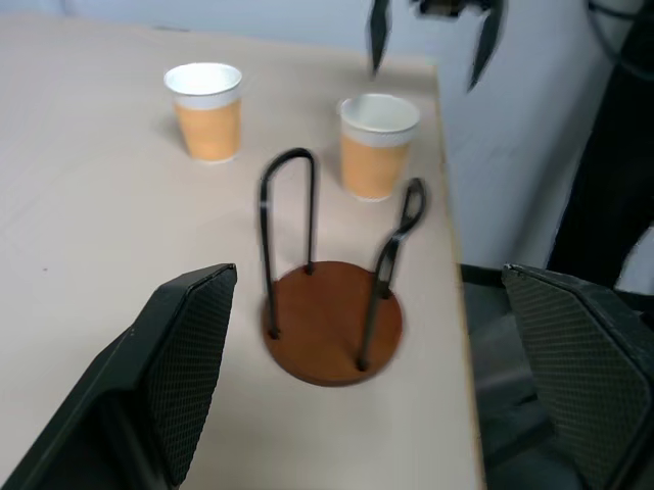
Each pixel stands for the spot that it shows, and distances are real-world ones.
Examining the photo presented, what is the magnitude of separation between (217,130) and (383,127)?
0.16m

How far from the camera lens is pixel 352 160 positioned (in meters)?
0.37

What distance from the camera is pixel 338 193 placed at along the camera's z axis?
394 millimetres

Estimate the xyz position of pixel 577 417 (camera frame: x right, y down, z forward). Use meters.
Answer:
(0.047, 0.032, 0.075)

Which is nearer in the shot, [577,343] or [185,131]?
[577,343]

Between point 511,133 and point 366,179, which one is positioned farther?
point 511,133

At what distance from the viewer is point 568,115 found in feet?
2.80

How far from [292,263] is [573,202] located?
808mm

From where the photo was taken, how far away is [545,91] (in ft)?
2.71

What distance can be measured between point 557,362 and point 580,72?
0.94 m

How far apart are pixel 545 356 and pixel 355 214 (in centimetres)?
29.4

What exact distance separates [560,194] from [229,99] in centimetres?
87.2

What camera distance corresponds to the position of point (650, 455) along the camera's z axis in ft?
0.20

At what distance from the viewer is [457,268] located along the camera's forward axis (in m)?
0.34

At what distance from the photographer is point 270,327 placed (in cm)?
26.7

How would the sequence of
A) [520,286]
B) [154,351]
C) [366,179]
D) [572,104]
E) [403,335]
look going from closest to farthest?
1. [154,351]
2. [520,286]
3. [403,335]
4. [366,179]
5. [572,104]

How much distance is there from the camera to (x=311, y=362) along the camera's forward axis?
0.26 m

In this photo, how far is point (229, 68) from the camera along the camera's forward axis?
0.40 meters

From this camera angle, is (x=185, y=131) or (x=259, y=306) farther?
(x=185, y=131)

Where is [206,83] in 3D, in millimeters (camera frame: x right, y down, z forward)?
(-122, -168, 411)

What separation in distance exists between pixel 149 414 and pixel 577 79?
99.7cm

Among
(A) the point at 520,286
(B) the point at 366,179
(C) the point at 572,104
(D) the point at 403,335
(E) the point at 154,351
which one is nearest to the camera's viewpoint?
(E) the point at 154,351

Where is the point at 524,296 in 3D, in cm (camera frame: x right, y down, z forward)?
(4.7, 1.2, 9.5)
